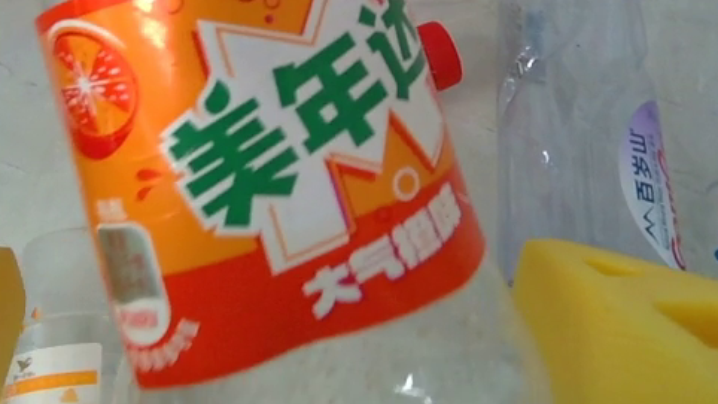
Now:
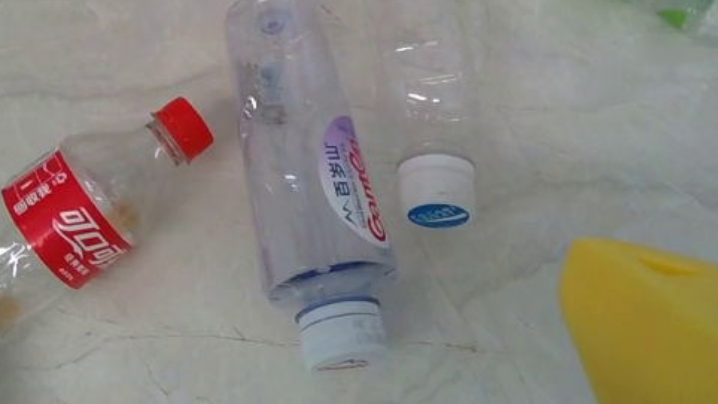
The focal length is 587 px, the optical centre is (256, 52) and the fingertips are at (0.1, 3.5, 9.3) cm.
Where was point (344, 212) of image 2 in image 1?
[645, 222]
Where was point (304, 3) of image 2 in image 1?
out of view
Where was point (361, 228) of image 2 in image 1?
[663, 249]
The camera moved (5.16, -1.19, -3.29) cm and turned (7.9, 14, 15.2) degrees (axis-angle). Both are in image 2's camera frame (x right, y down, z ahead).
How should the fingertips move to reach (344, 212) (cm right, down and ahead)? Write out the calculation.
Match in image 1: (645, 222)
Lens distortion: small
Corrected for the turn = (645, 222) rotated by (-7.9, -14, -15.2) degrees = (512, 203)
Disparity in x = 512 − 344 = 168 px
Pixels from centre = 512 − 256 = 256 px
Depth = (focal length × move right − pixels from centre × move ahead) / disparity = (587 × 5.16 − 256 × (-3.29)) / 168 = (3028.92 − (-842.24)) / 168 = 3871.16 / 168 = 23.0 cm
Right of the camera = (x − centre x) × depth / focal length = (344 − 256) × 23.0 / 587 = 3.4 cm
Down from the camera = (y − centre y) × depth / focal length = (212 − 52) × 23.0 / 587 = 6.3 cm
Offset = (right, down, depth) − fingertips = (3.4, 6.3, 23.0) − (0.1, 3.5, 9.3) = (3.3, 2.8, 13.7) cm
Between the fingers? no
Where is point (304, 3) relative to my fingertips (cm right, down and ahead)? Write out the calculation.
Match in image 1: out of view, so can't triangulate
Depth ≈ 31.2 cm
Right of the camera = (x − centre x) × depth / focal length = (304 − 256) × 31.2 / 587 = 2.6 cm
Down from the camera = (y − centre y) × depth / focal length = (3 − 52) × 31.2 / 587 = -2.6 cm
Offset = (right, down, depth) − fingertips = (2.6, -2.6, 31.2) − (0.1, 3.5, 9.3) = (2.5, -6.1, 21.9) cm
Between the fingers? no
